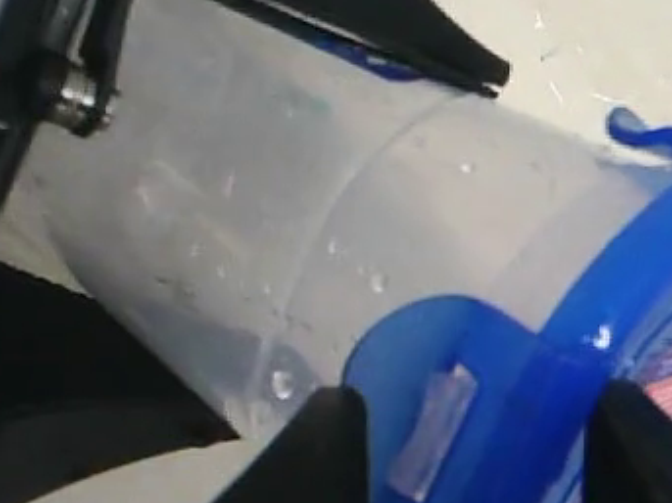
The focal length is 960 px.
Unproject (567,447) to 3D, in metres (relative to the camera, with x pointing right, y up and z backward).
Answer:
(0.027, -0.023, -0.110)

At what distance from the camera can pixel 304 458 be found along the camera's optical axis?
3.78 inches

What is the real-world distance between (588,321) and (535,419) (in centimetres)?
1.3

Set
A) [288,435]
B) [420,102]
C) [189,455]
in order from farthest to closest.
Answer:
[189,455] > [420,102] > [288,435]

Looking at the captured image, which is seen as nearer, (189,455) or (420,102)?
(420,102)

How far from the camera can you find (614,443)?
3.85 inches

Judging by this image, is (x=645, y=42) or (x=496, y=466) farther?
(x=645, y=42)

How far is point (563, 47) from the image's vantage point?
28.1 cm

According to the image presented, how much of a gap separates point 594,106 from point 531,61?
24mm

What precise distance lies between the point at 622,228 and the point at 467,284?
0.020 m

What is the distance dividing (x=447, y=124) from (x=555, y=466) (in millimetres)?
53

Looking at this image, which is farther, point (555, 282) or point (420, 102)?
point (420, 102)

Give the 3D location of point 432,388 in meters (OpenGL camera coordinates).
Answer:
(0.012, -0.017, -0.117)

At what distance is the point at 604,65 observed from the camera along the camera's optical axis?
284 millimetres

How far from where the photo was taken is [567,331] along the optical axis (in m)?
0.108

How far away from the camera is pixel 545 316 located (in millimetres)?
110

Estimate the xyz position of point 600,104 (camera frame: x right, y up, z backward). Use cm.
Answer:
(8.0, 4.4, -28.4)

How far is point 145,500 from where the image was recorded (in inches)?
10.23

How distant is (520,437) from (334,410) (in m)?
0.021

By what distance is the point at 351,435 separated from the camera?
0.104 meters

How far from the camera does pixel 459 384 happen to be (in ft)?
0.375

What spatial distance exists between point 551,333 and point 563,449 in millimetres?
13

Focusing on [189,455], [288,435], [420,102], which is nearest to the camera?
[288,435]
